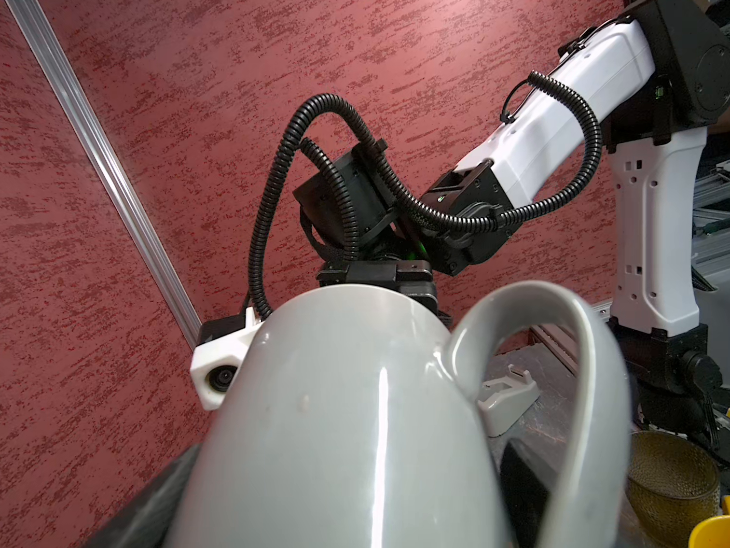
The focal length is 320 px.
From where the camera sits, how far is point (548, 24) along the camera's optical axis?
583 mm

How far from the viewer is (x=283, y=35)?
1.969 feet

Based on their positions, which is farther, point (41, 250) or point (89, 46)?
point (89, 46)

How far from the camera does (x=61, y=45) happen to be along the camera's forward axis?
24.19 inches

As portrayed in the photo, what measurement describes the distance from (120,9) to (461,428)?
0.869 metres

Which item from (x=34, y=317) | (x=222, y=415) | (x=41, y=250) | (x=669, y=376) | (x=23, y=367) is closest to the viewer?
(x=222, y=415)

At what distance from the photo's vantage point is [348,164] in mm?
224

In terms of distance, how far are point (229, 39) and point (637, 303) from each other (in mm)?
746

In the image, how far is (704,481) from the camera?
1.035ft

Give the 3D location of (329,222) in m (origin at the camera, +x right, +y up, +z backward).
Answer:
(-0.025, 0.034, -0.230)

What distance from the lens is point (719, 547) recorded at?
25.1 centimetres

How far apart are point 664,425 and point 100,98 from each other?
103.4cm

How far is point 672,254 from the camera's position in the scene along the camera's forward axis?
0.330 metres

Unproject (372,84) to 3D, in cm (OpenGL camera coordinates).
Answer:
(1.2, 33.4, -61.7)

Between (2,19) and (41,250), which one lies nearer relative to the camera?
(41,250)

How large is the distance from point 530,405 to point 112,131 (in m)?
0.928

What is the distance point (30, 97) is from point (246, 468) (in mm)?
818

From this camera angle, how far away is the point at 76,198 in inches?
22.82

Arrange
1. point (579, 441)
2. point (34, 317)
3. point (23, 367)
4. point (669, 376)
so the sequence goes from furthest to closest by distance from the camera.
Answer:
point (34, 317) > point (23, 367) > point (669, 376) > point (579, 441)

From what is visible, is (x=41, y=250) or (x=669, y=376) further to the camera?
(x=41, y=250)

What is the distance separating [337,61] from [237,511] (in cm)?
68.8

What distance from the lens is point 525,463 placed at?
0.084m

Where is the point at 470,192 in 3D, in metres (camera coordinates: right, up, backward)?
(0.078, 0.057, -0.246)
